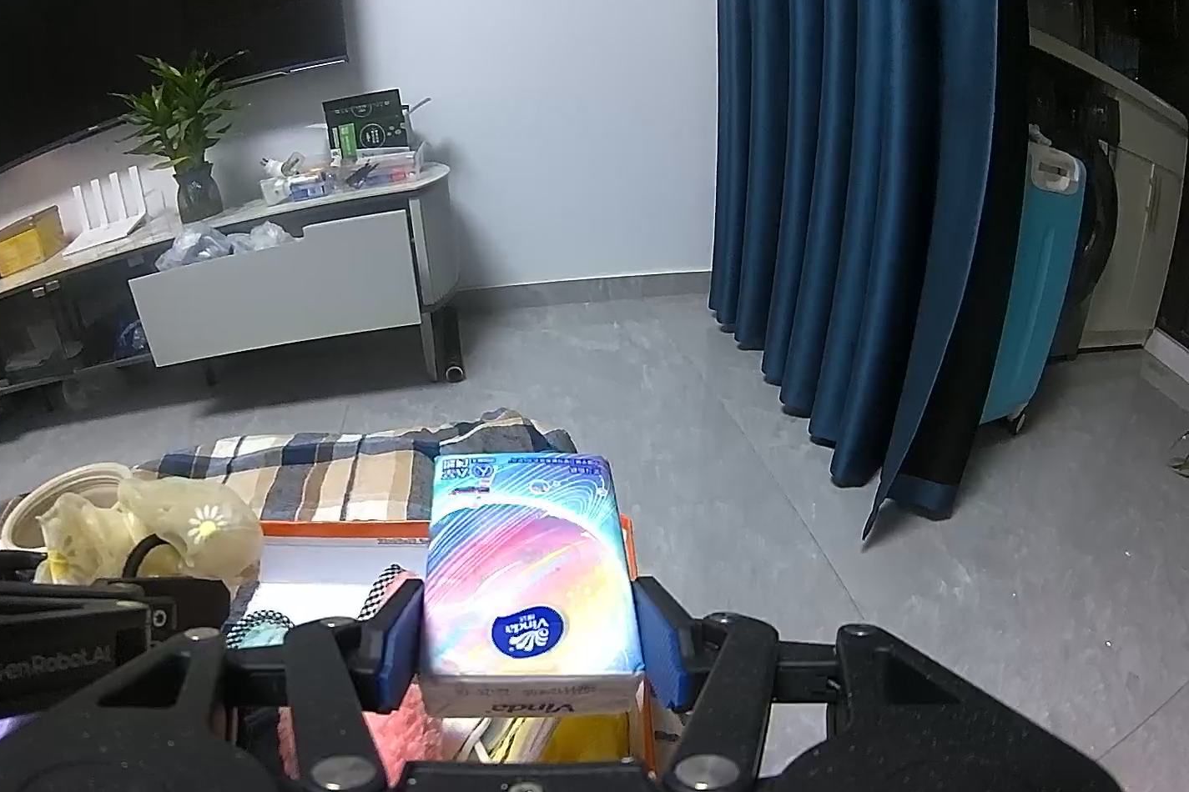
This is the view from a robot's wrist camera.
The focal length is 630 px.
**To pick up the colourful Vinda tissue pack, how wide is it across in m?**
0.044 m

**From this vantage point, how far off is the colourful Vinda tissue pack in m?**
0.128 m

